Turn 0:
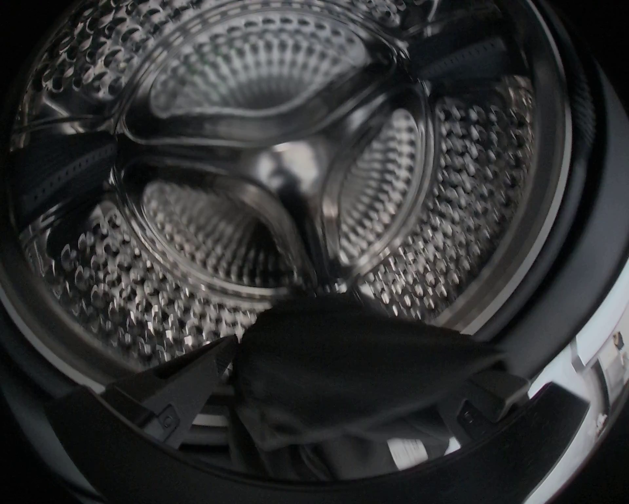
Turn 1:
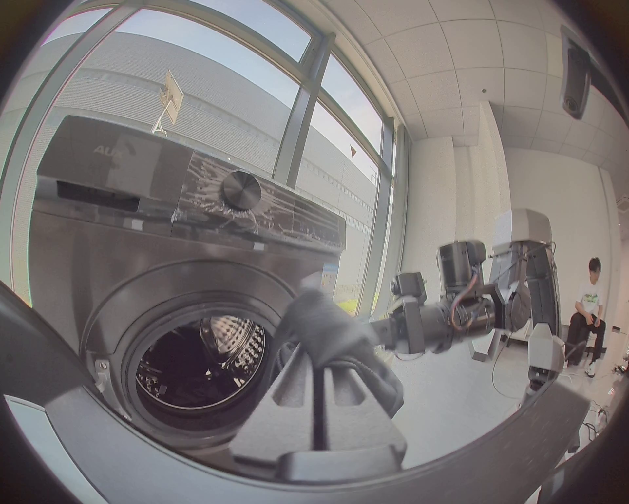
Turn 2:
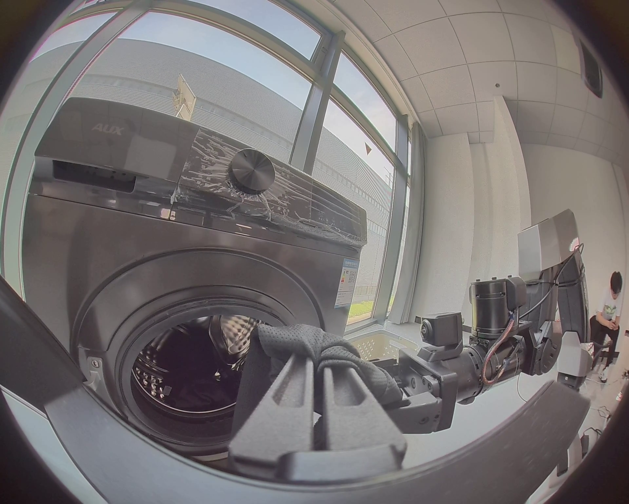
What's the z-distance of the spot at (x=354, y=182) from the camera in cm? 139.5 cm
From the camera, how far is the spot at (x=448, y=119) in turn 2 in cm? 156.9 cm
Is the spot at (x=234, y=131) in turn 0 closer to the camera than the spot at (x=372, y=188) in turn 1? yes
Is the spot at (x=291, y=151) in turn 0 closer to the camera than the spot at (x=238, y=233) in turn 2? yes
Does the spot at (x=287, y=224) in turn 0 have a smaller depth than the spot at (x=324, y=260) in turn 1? yes
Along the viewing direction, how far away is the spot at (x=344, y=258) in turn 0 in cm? 30.3 cm
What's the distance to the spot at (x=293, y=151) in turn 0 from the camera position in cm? 17.3 cm
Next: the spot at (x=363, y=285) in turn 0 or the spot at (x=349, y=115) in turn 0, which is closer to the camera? the spot at (x=349, y=115) in turn 0
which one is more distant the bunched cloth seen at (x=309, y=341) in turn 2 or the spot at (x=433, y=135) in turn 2 the spot at (x=433, y=135) in turn 2
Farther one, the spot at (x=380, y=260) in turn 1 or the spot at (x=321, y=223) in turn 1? the spot at (x=380, y=260) in turn 1
